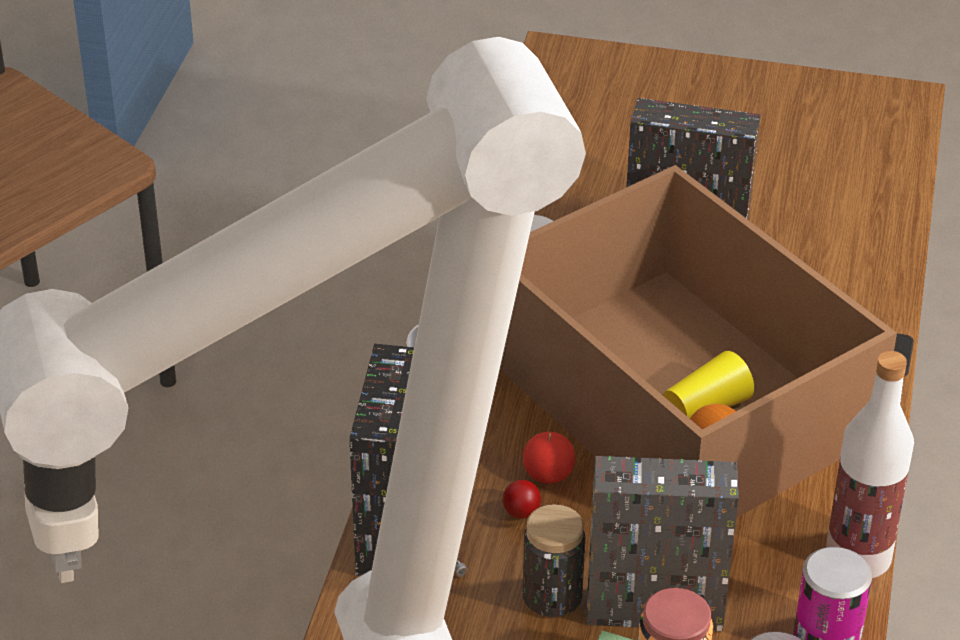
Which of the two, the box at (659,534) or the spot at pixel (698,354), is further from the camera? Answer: spot at pixel (698,354)
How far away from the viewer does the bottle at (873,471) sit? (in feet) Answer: 7.8
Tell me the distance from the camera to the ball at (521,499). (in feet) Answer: 8.3
